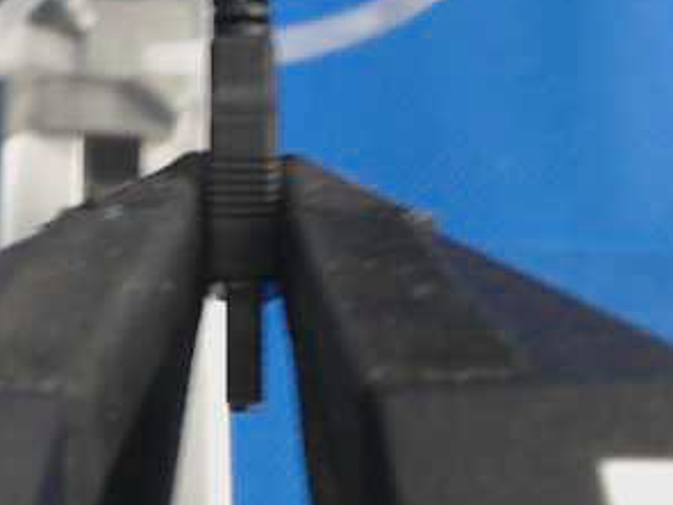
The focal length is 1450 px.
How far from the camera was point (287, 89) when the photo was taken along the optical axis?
9.14 inches

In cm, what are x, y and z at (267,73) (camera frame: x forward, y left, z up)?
(15.6, 0.7, 1.9)

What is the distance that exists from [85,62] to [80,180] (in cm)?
1.6

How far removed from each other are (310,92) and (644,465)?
0.544ft

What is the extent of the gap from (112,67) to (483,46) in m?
0.077

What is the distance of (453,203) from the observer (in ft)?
0.757

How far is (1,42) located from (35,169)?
0.057ft

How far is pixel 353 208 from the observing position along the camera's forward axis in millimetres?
129

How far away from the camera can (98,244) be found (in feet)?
0.368

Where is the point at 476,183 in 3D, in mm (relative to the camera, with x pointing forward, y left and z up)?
(233, -22, 11)

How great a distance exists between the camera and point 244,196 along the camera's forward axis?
15.2 centimetres

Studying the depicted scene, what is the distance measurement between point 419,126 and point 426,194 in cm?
1.2

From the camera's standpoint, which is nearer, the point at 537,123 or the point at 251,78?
the point at 251,78

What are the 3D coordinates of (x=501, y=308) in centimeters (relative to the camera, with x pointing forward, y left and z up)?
(9.5, -1.1, -0.4)

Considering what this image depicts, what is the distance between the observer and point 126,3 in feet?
0.638

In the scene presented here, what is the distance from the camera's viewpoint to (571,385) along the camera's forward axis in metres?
0.078

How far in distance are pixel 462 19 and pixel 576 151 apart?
29 millimetres

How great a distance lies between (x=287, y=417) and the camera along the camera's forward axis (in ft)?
0.694

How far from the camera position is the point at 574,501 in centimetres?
7.0
